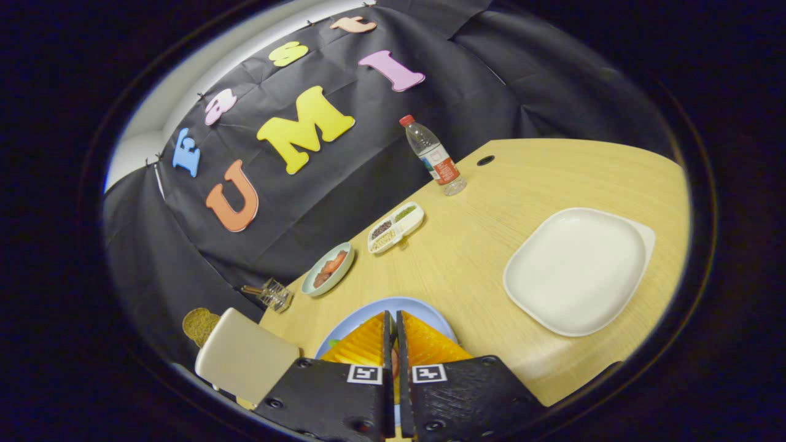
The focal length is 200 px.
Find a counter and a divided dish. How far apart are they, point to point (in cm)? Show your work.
Counter: pixel (479, 245), depth ≈ 26.4 cm
Divided dish: pixel (396, 227), depth ≈ 48.0 cm
Gap in the image plane ≈ 12.3 cm
Depth gap = 48.0 − 26.4 = 21.6 cm
Straight-line distance = √(gap in the image plane² + depth gap²) = √(12.3² + 21.6²) = 24.9 cm
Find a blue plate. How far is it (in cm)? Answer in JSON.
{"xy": [393, 305], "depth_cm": 22.8}
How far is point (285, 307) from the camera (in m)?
0.497
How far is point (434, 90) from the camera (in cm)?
65.3
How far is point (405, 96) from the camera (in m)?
0.653
